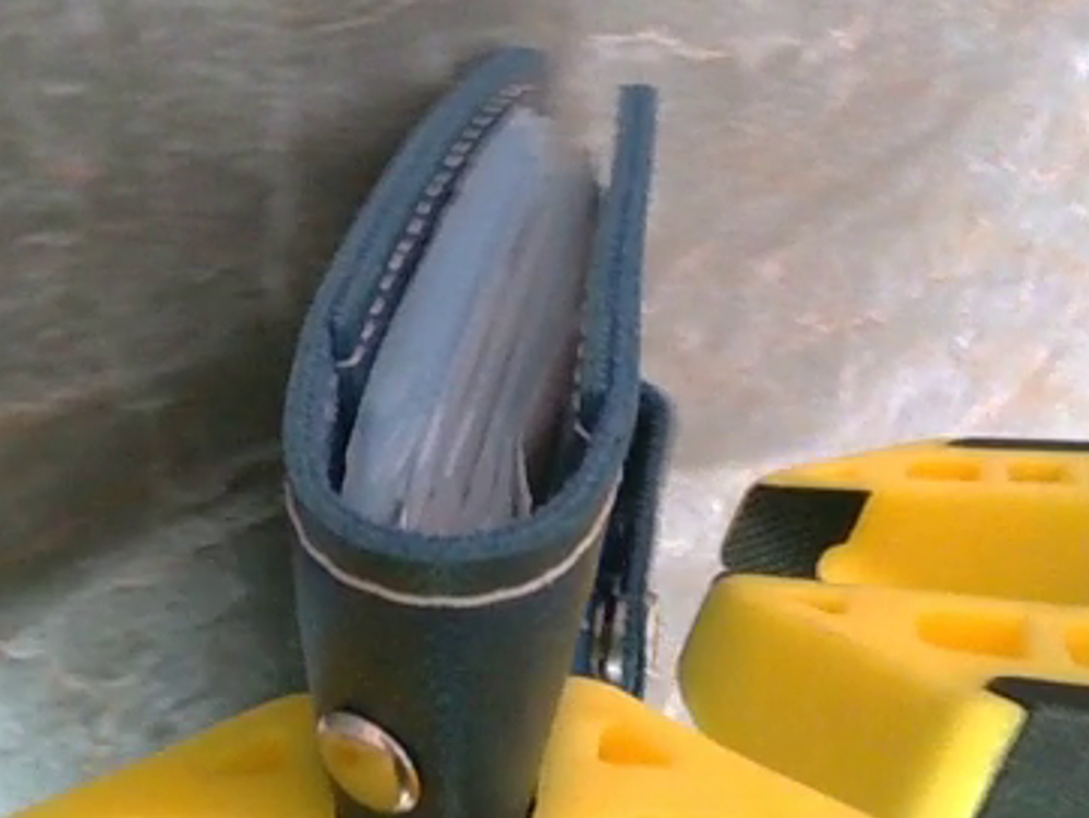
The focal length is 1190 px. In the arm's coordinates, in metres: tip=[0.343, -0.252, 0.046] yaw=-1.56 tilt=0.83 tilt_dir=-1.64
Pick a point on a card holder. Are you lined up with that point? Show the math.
Card holder: pixel (446, 627)
Where the gripper would land if lowered vertically: (187, 574)
Error right in the picture ≈ -0.015 m (measured in the arm's xy plane; from this camera angle, the point appears right of the landing spot)
Error up in the picture ≈ 0.033 m (measured in the arm's xy plane; from this camera angle, the point appears below the landing spot)
Picture right, in the arm's axes = (cos(yaw), sin(yaw)) = (cos(-1.56), sin(-1.56)) = (0.011, -1.000)
Picture up, in the arm's axes = (-sin(yaw), cos(yaw)) = (1.000, 0.011)
Move = error right * picture right + error up * picture up = -0.015 * (0.011, -1.000) + 0.033 * (1.000, 0.011) = (0.033, 0.015) m
Target = tip + move = (0.343, -0.252) + (0.033, 0.015) = (0.376, -0.237) m
Length of the move = sqrt(0.033^2 + 0.015^2) = 0.036 m
Lined up (within 0.02 m)? 0.036 >= 0.02, so no
